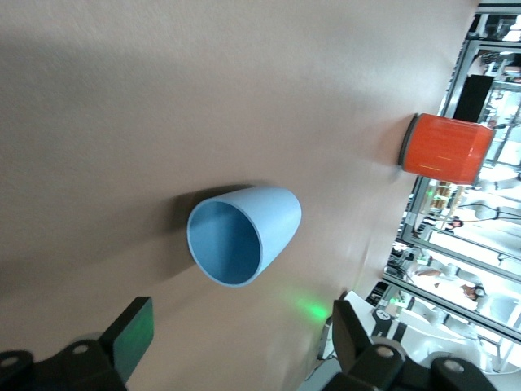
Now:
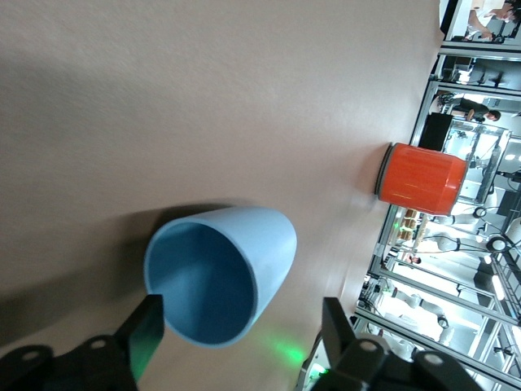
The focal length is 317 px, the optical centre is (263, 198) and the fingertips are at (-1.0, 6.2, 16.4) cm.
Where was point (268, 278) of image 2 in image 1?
[272, 240]
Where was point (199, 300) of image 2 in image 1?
[225, 256]
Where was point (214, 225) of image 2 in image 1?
[233, 203]
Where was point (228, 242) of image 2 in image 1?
[242, 215]
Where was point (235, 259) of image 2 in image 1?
[248, 226]
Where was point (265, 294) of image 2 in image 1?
[270, 252]
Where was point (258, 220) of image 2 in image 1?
[267, 197]
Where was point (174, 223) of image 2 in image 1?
[205, 202]
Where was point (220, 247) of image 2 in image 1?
[238, 218]
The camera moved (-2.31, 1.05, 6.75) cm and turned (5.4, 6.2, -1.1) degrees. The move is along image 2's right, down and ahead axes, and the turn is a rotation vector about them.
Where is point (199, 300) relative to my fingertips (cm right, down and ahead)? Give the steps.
Same point in image 1: (225, 256)
Lens distortion: small, but the shift is too small to rely on once the turn is undone
Estimated depth ~ 21.0 cm
Right of the camera = (x - centre x) * depth / focal length = (199 - 263) * 21.0 / 317 = -4.2 cm
Down from the camera = (y - centre y) * depth / focal length = (300 - 198) * 21.0 / 317 = 6.8 cm
From the fingertips = (right, down, depth) - fingertips = (-4.2, 6.8, 21.0) - (-1.0, 6.2, 16.4) = (-3.2, 0.6, 4.6) cm
Would the fingertips close on that exact spot? no
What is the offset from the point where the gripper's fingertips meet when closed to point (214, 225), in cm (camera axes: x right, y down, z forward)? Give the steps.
Same point in image 1: (233, 203)
Lens distortion: small
Without the rotation = (233, 203) rotated by (-5.4, -6.2, 1.1) degrees = (197, 232)
Disparity in x = 197 - 214 = -17 px
Pixels from centre = 197 - 263 = -66 px
Depth = (focal length * move right - pixels from centre * move ahead) / disparity = (317 * (-2.31) - (-66) * 6.75) / (-17) = (-732.27 - (-445.5)) / (-17) = -286.77 / (-17) = 16.9 cm
Right of the camera = (x - centre x) * depth / focal length = (214 - 263) * 16.9 / 317 = -2.6 cm
Down from the camera = (y - centre y) * depth / focal length = (225 - 198) * 16.9 / 317 = 1.4 cm
From the fingertips = (right, down, depth) - fingertips = (-2.6, 1.4, 16.9) - (-1.0, 6.2, 16.4) = (-1.6, -4.8, 0.5) cm
Would the fingertips close on that exact spot? no
